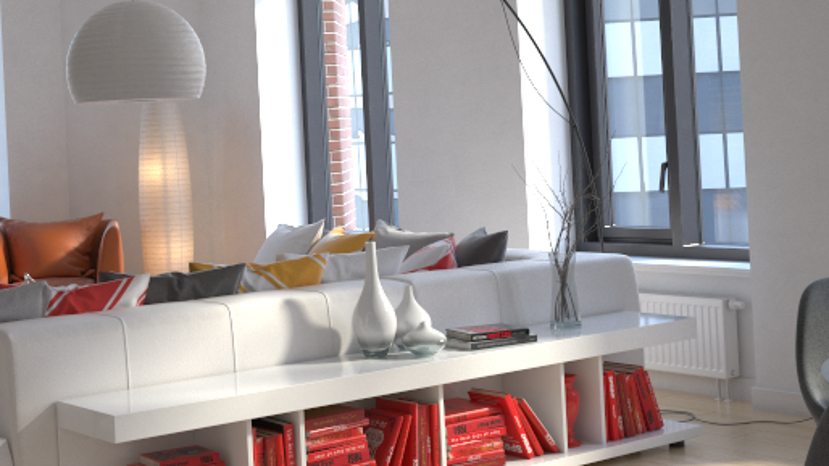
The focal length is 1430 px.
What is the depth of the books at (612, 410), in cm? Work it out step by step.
Edges: (610, 370), (614, 441)
Actual span: about 27.1 cm
Apparent span = sqrt((614 - 610)^2 + (441 - 370)^2) = 71 px
Depth = focal length * actual span / apparent span = 1430 * 27.1 / 71 = 545.8 cm
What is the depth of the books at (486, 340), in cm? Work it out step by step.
Edges: (446, 340), (537, 338)
Actual span: about 33.0 cm
Apparent span = sqrt((537 - 446)^2 + (340 - 338)^2) = 91 px
Depth = focal length * actual span / apparent span = 1430 * 33.0 / 91 = 518.6 cm
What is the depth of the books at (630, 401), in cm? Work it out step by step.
Edges: (625, 363), (625, 438)
Actual span: about 28.9 cm
Apparent span = 438 - 363 = 75 px
Depth = focal length * actual span / apparent span = 1430 * 28.9 / 75 = 551.0 cm
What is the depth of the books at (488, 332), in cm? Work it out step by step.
Edges: (446, 334), (529, 332)
Actual span: about 30.0 cm
Apparent span = sqrt((529 - 446)^2 + (334 - 332)^2) = 83 px
Depth = focal length * actual span / apparent span = 1430 * 30.0 / 83 = 516.9 cm
